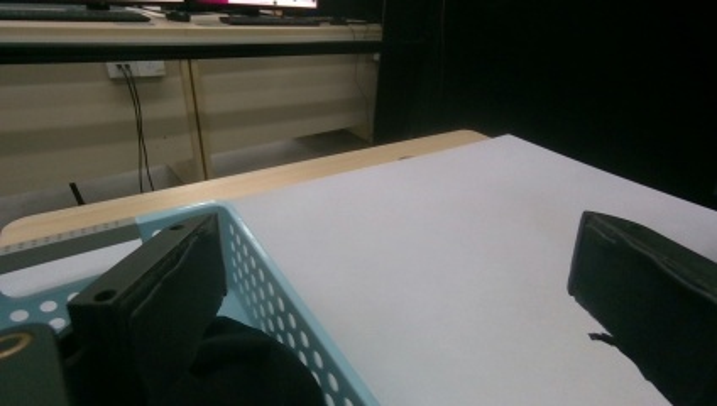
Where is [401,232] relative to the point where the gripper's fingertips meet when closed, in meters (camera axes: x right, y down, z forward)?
(0.039, 0.026, 0.307)

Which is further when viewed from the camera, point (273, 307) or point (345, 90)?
point (345, 90)

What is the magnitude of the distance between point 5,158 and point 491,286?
57.88 inches

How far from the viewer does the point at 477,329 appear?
0.307 m

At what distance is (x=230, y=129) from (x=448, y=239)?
1362 millimetres

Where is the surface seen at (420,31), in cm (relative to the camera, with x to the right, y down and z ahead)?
(25.5, -71.5, 151.9)

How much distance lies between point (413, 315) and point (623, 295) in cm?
25.2

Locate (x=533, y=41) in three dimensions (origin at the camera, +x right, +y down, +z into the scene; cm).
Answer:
(50.9, -47.2, 106.3)

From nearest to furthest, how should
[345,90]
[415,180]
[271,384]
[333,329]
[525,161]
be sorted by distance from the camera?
[271,384], [333,329], [415,180], [525,161], [345,90]

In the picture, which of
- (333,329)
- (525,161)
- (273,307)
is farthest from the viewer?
(525,161)

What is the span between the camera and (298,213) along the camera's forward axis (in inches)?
17.16

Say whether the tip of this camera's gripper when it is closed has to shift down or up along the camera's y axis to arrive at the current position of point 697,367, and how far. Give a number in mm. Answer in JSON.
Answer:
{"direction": "down", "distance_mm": 20}

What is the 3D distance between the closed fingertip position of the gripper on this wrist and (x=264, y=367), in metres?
0.130

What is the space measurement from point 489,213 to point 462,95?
3.372 ft

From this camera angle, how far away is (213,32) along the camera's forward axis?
133.7 centimetres

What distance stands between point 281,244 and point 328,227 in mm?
59

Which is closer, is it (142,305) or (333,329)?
(142,305)

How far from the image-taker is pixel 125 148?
4.368 feet

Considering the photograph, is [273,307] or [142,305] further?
[273,307]

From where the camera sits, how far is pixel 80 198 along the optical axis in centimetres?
152.7

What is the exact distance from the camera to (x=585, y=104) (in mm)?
937

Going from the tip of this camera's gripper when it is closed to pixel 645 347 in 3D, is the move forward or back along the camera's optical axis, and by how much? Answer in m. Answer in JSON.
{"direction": "back", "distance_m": 0.044}

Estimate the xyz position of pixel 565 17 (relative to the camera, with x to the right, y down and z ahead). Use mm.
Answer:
(547, -491, 963)

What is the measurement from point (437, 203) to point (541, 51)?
82.0 cm

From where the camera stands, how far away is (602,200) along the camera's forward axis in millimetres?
529

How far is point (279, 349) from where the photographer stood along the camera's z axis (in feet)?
0.662

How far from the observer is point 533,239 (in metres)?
0.429
